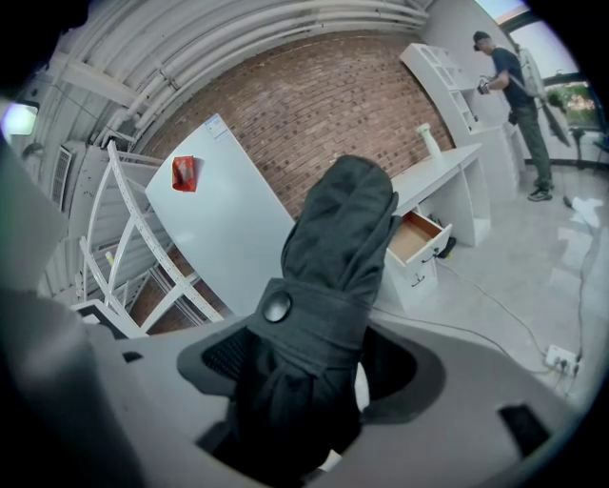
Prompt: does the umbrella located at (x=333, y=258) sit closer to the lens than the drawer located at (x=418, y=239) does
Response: Yes

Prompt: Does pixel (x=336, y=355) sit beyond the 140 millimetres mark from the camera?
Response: No

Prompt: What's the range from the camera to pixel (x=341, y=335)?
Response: Around 74 millimetres

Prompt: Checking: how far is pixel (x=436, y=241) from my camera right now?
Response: Around 500 millimetres

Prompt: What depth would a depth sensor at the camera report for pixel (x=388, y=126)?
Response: Around 1012 millimetres

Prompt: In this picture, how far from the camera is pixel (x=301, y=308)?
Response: Around 81 millimetres

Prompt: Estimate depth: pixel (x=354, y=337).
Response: Around 76 millimetres

